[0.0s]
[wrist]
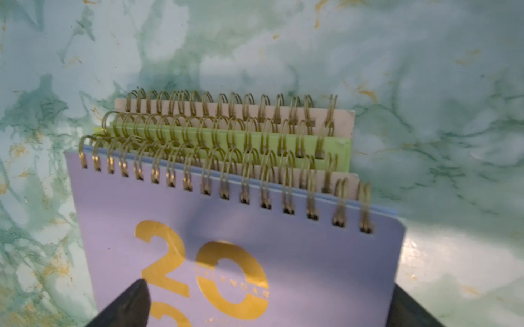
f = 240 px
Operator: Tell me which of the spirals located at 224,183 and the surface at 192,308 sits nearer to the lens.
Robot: spirals located at 224,183
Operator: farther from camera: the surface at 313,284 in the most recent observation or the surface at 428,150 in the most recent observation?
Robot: surface at 428,150 in the most recent observation
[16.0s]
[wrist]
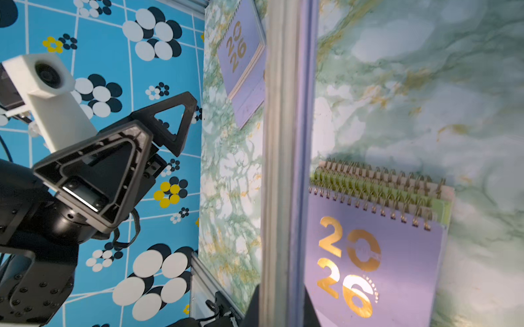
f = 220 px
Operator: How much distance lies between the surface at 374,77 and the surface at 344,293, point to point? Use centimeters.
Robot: 21.6
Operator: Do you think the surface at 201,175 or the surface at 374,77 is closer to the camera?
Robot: surface at 374,77
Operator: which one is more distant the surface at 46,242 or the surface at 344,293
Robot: surface at 46,242
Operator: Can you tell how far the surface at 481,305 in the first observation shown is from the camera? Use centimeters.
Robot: 12.1
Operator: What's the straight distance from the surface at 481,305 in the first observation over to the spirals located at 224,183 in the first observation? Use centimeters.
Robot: 13.7
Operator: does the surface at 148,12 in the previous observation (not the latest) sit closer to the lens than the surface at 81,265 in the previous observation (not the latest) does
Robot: Yes
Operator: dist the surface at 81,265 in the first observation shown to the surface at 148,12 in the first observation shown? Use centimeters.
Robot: 23.2
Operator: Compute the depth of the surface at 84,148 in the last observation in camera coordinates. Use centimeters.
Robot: 16.9
